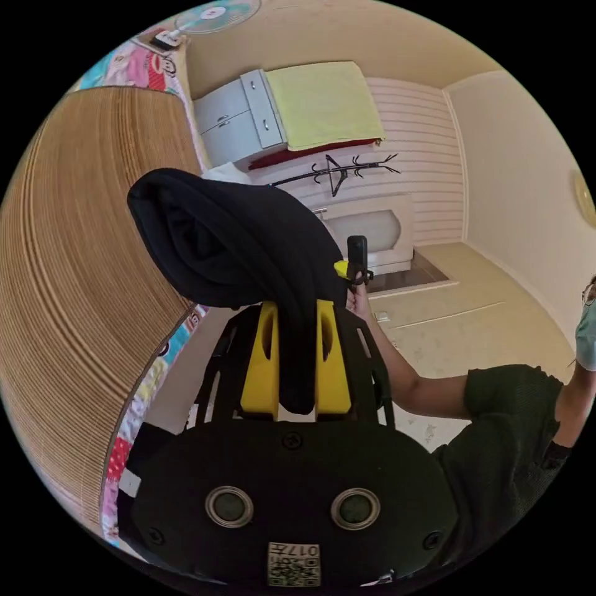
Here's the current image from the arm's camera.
[request] How far does the camera sit from the spot at pixel [325, 410]? I need it in cm. A rough figure will do. Answer in JSON.
[reply] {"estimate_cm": 6}
[request] From this vantage point, how far off is the spot at pixel [253, 452]? I need it in cm. A rough figure will do. Answer in JSON.
[reply] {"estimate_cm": 4}
[request] Give me the depth of the spot at pixel [343, 433]. I need it in cm. A rough figure will do. Answer in JSON.
[reply] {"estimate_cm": 5}
[request] Is the spot at pixel [335, 442] out past 2.8 cm from the camera? Answer in JSON.
[reply] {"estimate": true}
[request] depth from camera for the spot at pixel [205, 433]
I need it in cm. A rough figure will do. Answer in JSON.
[reply] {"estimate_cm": 4}
[request] If I'm looking through this camera, how far away is the spot at pixel [314, 440]? I need it in cm. A rough figure will do. Answer in JSON.
[reply] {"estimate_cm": 5}
[request] Using depth, how far is the spot at pixel [253, 452] from the spot at pixel [314, 440]? I need it in cm. A rough figure will do. Answer in JSON.
[reply] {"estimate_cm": 2}
